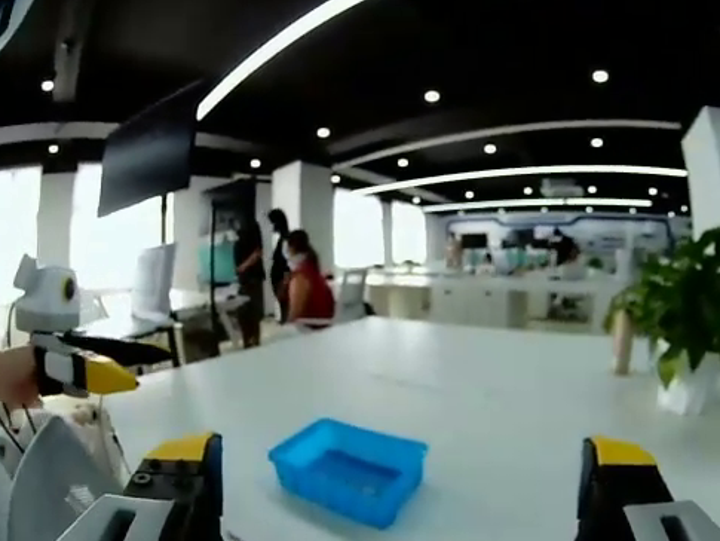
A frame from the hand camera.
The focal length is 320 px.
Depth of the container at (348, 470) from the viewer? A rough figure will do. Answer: Roughly 0.4 m.
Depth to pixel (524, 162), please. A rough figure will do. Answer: Close to 4.1 m.
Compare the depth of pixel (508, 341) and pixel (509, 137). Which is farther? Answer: It's pixel (509, 137).
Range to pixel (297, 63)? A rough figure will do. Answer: The depth is 2.2 m.
